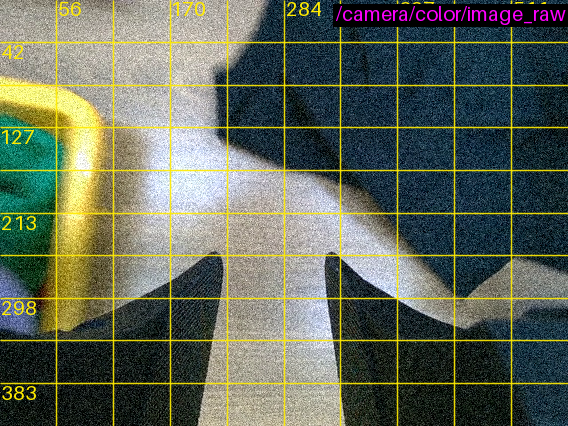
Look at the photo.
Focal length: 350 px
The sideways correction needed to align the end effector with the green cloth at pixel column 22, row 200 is 12.3 centimetres to the left.
